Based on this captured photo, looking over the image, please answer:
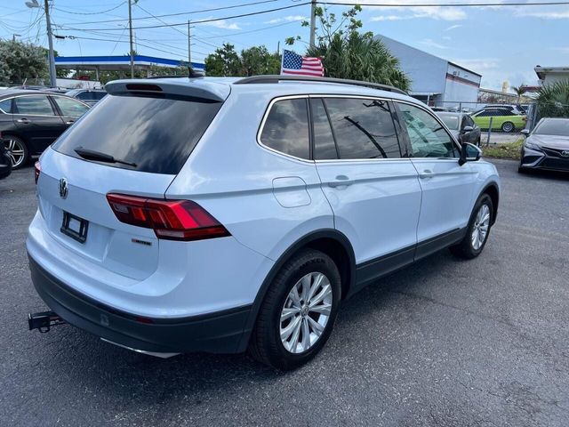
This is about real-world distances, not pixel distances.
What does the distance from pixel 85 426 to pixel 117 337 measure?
1.66 ft

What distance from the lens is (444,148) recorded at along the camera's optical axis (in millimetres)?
4348

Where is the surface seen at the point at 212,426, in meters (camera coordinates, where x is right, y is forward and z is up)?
(-0.38, 2.43, -1.13)

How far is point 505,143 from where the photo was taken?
706 inches

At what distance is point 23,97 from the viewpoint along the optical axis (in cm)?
946

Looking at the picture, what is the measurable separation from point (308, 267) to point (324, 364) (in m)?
0.72

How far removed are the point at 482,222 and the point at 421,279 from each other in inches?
47.0

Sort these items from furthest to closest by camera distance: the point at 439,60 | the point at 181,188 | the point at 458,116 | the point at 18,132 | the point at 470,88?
the point at 470,88, the point at 439,60, the point at 458,116, the point at 18,132, the point at 181,188

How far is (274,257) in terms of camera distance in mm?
2535

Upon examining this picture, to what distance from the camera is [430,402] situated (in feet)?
8.84

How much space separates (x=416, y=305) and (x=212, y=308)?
2.26 m

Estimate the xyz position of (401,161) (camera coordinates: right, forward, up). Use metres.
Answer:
(0.92, 3.62, 0.41)

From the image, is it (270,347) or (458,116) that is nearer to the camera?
(270,347)

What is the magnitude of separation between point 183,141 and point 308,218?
0.83 m

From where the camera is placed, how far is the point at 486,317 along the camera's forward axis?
12.5 feet

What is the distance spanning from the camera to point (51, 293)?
2.66 m

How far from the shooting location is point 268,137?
263 cm

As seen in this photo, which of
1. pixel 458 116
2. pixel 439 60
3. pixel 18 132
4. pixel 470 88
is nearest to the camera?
pixel 18 132

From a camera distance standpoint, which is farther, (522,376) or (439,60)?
(439,60)

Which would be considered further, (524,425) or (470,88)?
(470,88)

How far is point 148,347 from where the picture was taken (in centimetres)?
232

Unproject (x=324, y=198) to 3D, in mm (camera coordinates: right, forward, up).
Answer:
(250, 2834, 91)

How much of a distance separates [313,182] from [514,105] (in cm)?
2812
